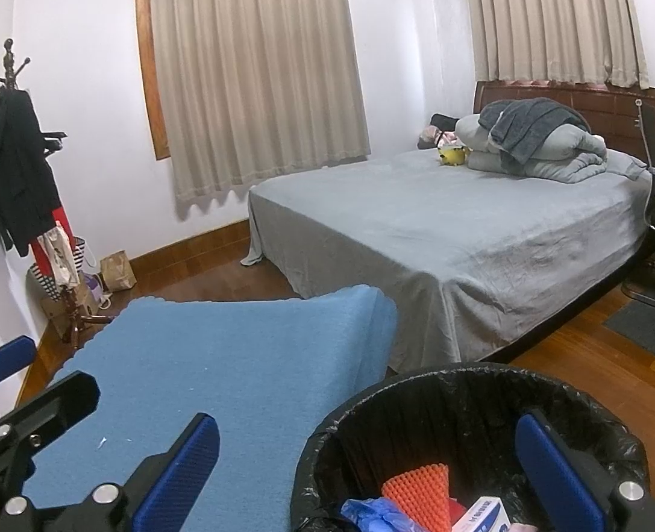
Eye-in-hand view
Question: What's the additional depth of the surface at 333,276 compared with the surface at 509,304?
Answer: 0.4m

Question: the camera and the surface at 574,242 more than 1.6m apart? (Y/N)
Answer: N

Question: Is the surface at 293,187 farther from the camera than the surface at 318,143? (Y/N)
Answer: N

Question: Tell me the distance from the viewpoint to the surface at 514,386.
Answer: 0.4m

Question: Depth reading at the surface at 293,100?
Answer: 2.6m

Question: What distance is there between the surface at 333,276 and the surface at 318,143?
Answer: 1.7m

